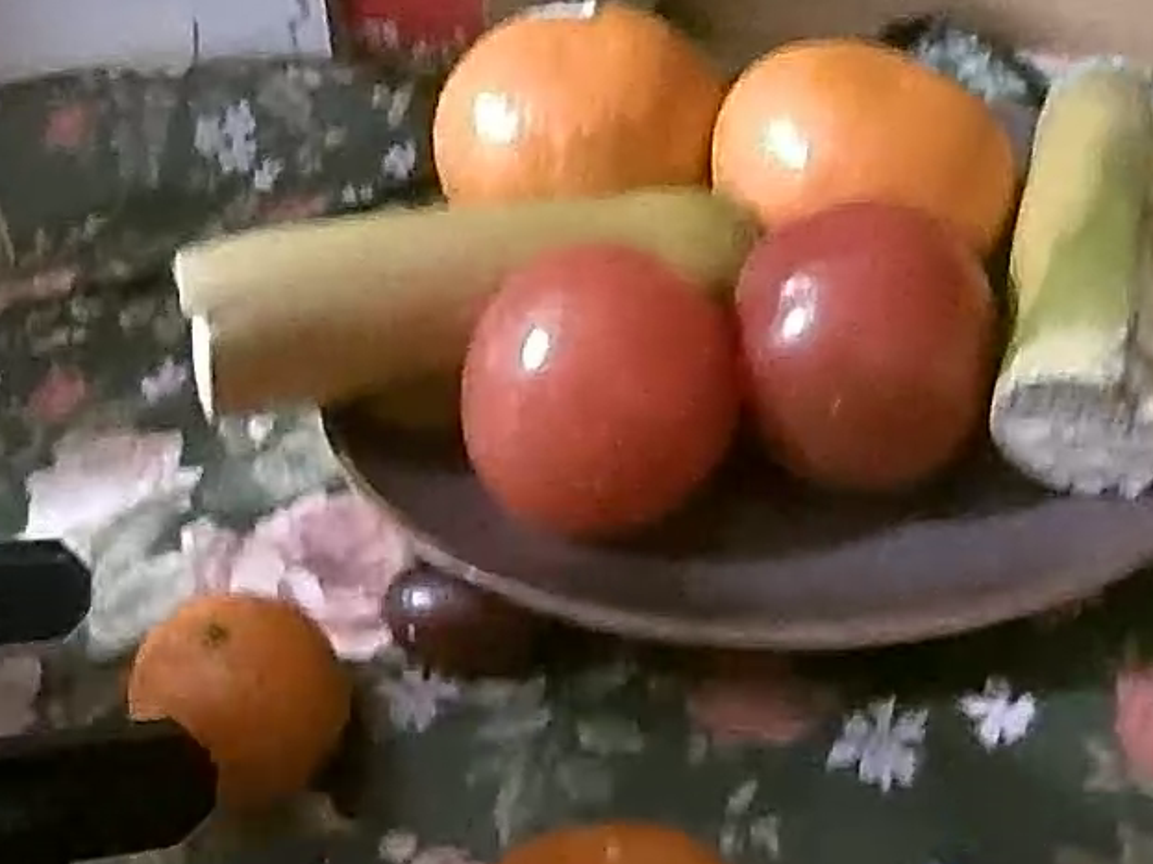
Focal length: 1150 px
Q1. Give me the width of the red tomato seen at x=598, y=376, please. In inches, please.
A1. 1.7

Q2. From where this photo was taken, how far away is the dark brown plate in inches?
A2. 7.2

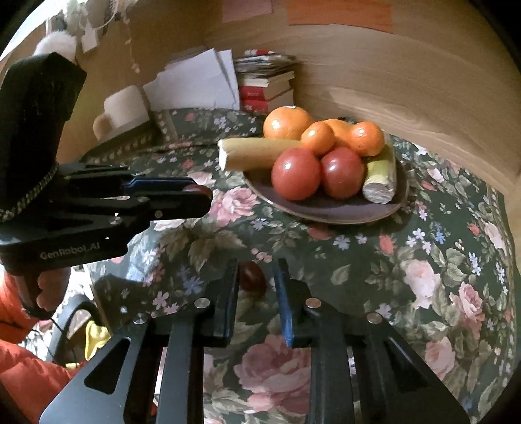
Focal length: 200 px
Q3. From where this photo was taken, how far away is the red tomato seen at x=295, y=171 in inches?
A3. 6.4

